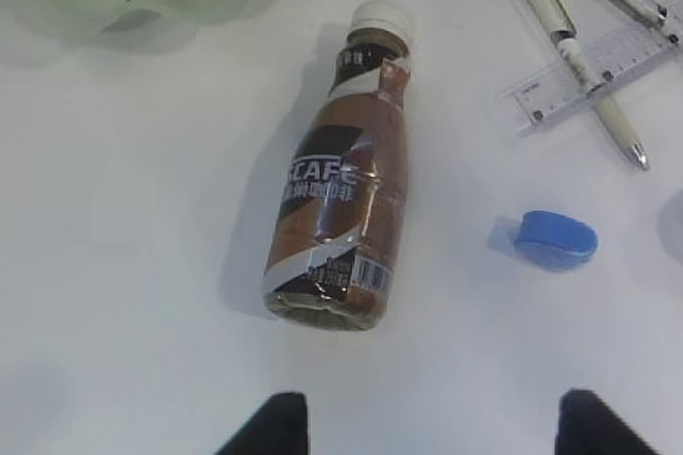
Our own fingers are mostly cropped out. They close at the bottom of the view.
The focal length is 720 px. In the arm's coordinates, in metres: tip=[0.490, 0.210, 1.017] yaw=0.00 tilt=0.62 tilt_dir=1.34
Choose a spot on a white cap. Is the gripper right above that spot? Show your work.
White cap: pixel (384, 15)
Going straight down, the gripper lands at: (346, 433)
Error right in the image ≈ 0.010 m
Error up in the image ≈ 0.208 m
Image right, in the arm's axes = (cos(yaw), sin(yaw)) = (cos(0.00), sin(0.00)) = (1.000, 0.000)
Image up, in the arm's axes = (-sin(yaw), cos(yaw)) = (0.000, 1.000)
Move = error right · image right + error up · image up = 0.010 · (1.000, 0.000) + 0.208 · (0.000, 1.000) = (0.010, 0.208) m
Target = tip + move = (0.490, 0.210) + (0.010, 0.208) = (0.500, 0.418) m
Distance to move = √(0.010² + 0.208²) = 0.208 m
Lined up (within 0.02 m)? 0.208 ≥ 0.02, so no
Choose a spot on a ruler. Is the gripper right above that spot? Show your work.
Ruler: pixel (627, 55)
Going straight down, the gripper lands at: (346, 433)
Error right in the image ≈ 0.155 m
Error up in the image ≈ 0.215 m
Image right, in the arm's axes = (cos(yaw), sin(yaw)) = (cos(0.00), sin(0.00)) = (1.000, 0.000)
Image up, in the arm's axes = (-sin(yaw), cos(yaw)) = (0.000, 1.000)
Move = error right · image right + error up · image up = 0.155 · (1.000, 0.000) + 0.215 · (0.000, 1.000) = (0.155, 0.215) m
Target = tip + move = (0.490, 0.210) + (0.155, 0.215) = (0.645, 0.425) m
Distance to move = √(0.155² + 0.215²) = 0.265 m
Lined up (within 0.02 m)? 0.265 ≥ 0.02, so no
